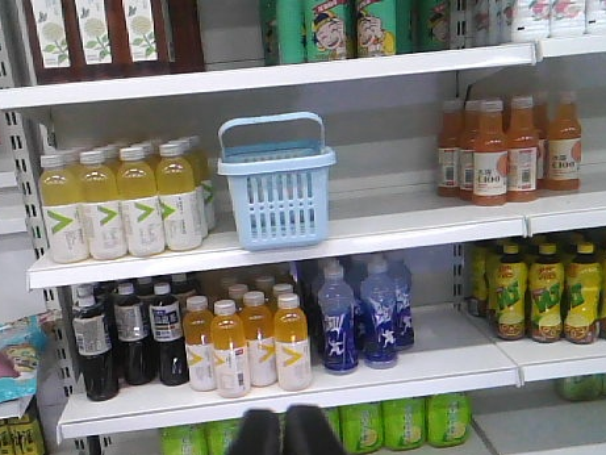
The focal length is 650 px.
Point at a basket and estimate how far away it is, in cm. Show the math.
Position in the image: (278, 180)
Endpoints: (229, 185), (327, 176)
Apparent size = sqrt((327 - 229)^2 + (185 - 176)^2) = 98 px
Physical size ≈ 16.3 cm
Depth = focal length * physical size / apparent size = 650 * 16.3 / 98 = 108.1 cm
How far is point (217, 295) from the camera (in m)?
1.33
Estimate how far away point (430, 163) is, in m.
1.47
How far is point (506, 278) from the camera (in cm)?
133.8
